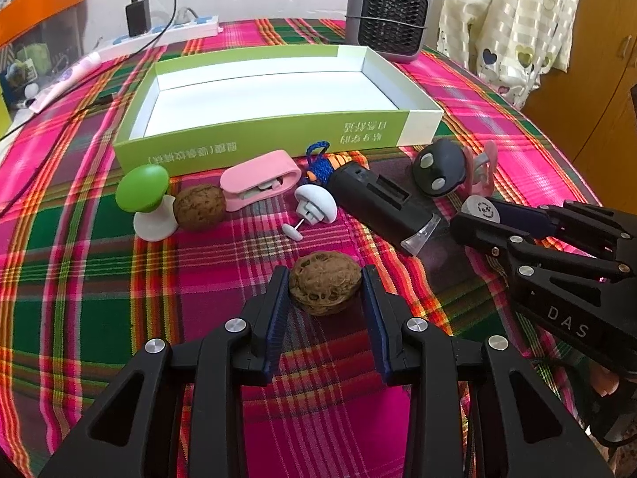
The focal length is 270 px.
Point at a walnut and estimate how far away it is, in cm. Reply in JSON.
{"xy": [323, 281], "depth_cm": 10.4}
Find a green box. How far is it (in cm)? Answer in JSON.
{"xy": [215, 109], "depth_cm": 21.7}
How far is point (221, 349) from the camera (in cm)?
6.4
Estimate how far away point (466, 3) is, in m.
0.520
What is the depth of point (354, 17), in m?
0.300
